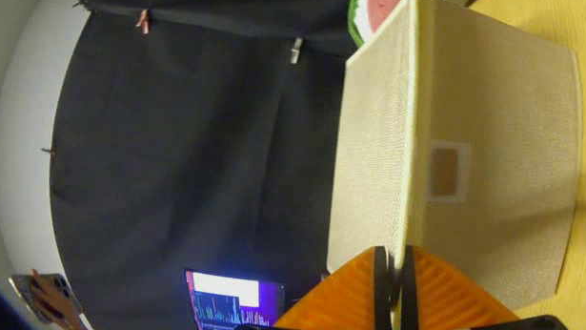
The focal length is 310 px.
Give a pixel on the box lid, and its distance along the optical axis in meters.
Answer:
(499, 166), 0.156 meters

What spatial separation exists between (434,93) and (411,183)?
2.18 inches

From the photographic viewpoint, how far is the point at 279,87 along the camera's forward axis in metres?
1.18

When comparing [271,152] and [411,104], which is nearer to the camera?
[411,104]

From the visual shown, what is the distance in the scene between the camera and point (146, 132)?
120.6 centimetres

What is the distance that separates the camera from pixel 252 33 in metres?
1.18

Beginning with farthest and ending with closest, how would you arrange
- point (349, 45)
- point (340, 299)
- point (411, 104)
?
1. point (349, 45)
2. point (411, 104)
3. point (340, 299)

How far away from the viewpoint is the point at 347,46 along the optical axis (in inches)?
42.88

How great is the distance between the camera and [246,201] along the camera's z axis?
1207 mm

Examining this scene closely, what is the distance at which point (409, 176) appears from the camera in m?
0.14

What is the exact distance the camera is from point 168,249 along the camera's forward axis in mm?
1216

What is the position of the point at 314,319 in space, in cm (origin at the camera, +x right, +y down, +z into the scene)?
(0.3, 5.8, 9.2)

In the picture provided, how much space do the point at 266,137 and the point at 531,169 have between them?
1076 mm

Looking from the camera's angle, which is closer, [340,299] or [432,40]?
[340,299]

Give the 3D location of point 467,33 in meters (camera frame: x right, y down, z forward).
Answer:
(0.098, -0.087, 0.145)

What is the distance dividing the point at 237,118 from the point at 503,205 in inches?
43.92

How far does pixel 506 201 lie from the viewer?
15.8 centimetres

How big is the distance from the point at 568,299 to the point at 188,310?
1405 mm
